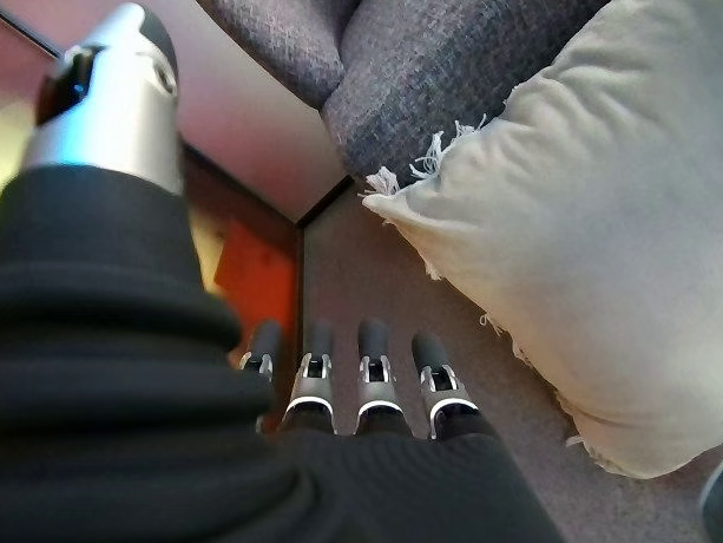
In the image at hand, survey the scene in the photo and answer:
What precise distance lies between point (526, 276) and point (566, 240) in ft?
0.173

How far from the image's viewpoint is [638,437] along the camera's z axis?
41.6 centimetres

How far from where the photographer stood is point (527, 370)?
535mm

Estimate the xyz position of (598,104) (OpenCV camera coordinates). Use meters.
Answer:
(0.164, -0.118, 0.271)

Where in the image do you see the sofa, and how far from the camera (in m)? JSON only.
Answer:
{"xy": [454, 52], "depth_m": 0.350}

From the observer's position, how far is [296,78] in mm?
504

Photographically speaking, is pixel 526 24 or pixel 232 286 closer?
pixel 526 24

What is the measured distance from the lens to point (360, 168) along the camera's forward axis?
0.402 meters

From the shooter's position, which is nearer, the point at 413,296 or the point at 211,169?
the point at 413,296

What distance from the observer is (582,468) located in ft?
1.458

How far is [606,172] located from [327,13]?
23.32 inches

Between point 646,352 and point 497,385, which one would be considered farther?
point 497,385

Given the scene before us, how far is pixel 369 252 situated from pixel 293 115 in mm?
529

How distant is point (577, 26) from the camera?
0.351 meters

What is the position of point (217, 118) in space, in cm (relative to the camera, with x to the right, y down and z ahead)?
(-44.6, -47.3, 109.0)

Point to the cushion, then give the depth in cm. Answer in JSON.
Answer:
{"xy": [619, 228], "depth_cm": 29.2}

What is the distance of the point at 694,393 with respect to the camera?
1.215 feet

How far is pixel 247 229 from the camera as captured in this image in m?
1.114

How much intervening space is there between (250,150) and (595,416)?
1.108m
